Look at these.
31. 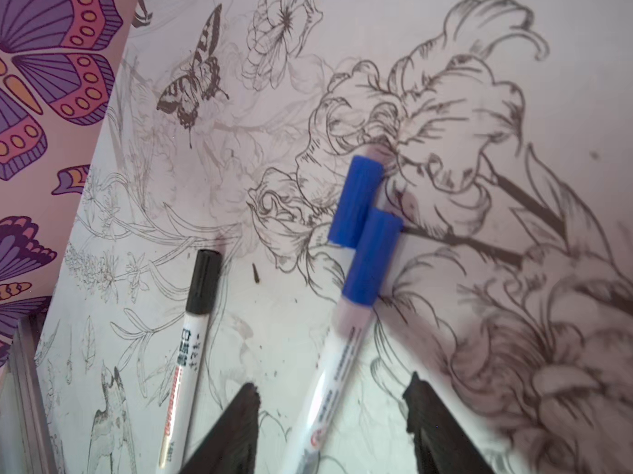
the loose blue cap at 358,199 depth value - 120 mm
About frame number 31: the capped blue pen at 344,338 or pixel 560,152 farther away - the capped blue pen at 344,338
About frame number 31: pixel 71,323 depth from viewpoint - 341 mm
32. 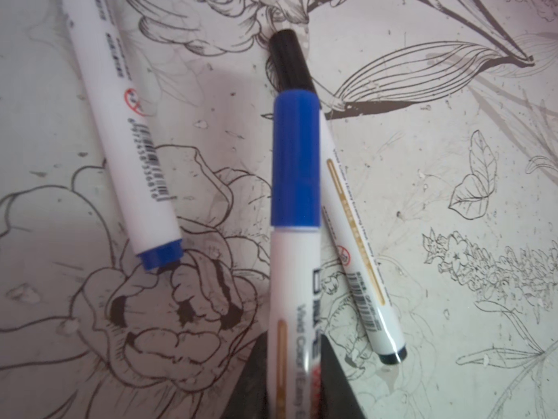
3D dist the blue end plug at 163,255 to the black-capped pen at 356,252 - 72 mm
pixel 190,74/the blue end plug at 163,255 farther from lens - pixel 190,74
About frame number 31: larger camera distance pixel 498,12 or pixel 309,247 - pixel 309,247
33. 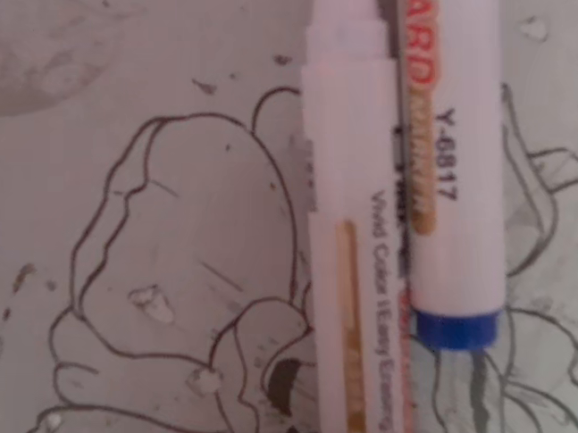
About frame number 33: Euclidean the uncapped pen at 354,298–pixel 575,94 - 47 mm
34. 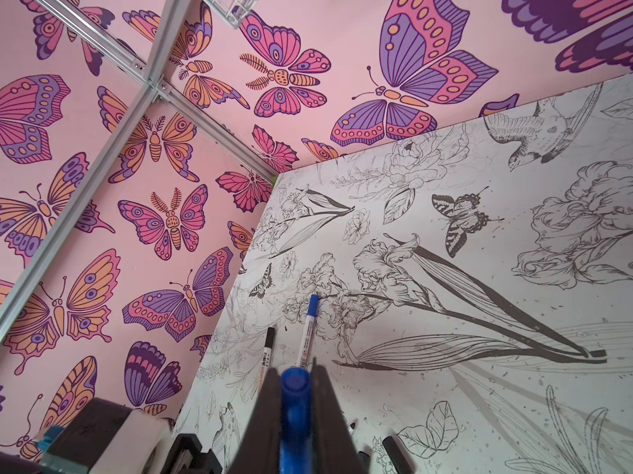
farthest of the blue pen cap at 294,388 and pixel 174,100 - pixel 174,100
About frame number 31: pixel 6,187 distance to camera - 366 mm
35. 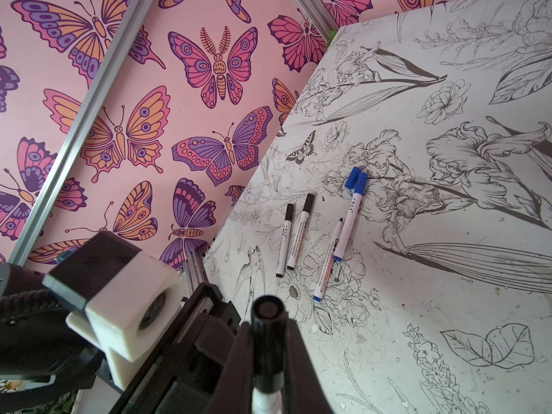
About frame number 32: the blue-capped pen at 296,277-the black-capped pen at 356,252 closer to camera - the blue-capped pen
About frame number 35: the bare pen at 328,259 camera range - 365 mm
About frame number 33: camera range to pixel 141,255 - 94 mm
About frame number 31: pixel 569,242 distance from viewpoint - 87 mm
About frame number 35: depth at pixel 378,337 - 293 mm
